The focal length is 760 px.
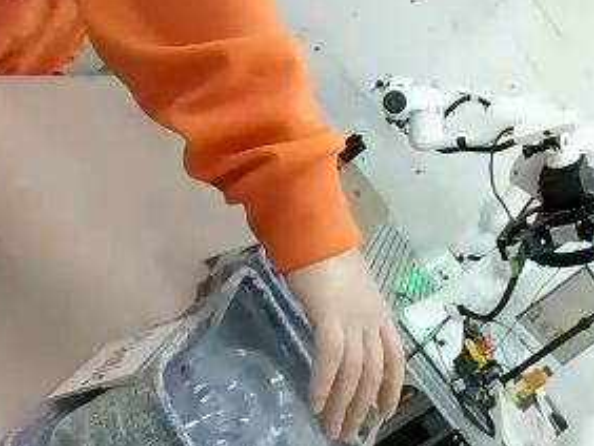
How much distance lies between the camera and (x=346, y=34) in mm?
3495

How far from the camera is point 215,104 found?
53.1 centimetres

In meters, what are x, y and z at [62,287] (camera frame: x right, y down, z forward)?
(-0.193, 0.050, 0.606)

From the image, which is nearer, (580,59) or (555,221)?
(555,221)

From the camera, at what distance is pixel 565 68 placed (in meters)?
3.217

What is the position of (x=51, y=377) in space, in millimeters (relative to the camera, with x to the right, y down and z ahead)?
(-176, 108, 519)

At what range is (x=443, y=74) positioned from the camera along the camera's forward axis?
3.396 m

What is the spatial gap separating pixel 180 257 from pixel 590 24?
2861mm

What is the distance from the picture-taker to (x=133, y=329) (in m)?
0.654

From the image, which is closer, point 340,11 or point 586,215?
point 586,215

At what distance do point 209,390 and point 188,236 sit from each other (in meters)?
0.259

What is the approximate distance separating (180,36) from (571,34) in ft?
9.931

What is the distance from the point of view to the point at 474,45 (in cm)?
332.8

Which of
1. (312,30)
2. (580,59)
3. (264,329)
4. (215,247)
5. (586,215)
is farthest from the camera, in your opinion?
(312,30)

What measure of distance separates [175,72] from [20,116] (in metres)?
0.282

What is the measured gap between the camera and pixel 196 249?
2.863 feet

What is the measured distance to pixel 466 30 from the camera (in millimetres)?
3325

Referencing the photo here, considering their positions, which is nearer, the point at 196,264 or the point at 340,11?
the point at 196,264

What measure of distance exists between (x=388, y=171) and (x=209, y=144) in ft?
10.126

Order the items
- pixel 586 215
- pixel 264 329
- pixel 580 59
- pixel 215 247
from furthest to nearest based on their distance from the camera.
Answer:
pixel 580 59, pixel 215 247, pixel 586 215, pixel 264 329

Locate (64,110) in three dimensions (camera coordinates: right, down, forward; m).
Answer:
(-0.257, -0.131, 0.822)

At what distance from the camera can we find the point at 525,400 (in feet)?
7.769

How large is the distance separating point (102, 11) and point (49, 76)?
33.7 centimetres
